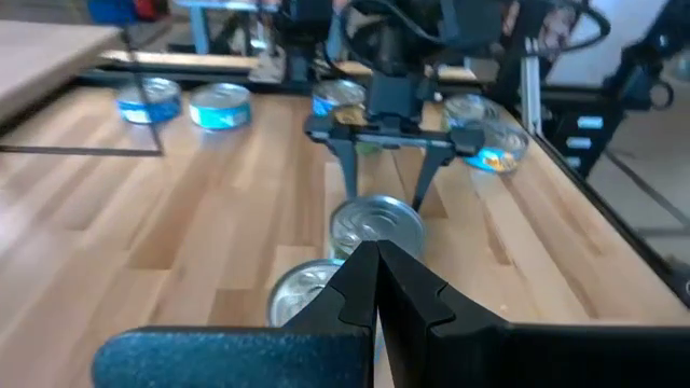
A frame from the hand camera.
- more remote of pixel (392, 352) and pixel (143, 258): Pixel (143, 258)
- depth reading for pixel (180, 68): 61.4 centimetres
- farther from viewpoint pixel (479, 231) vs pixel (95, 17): Pixel (95, 17)
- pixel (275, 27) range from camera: 55.8 centimetres
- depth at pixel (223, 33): 174.0 centimetres
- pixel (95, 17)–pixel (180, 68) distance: 410.9 centimetres
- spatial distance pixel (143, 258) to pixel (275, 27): 41.8 centimetres
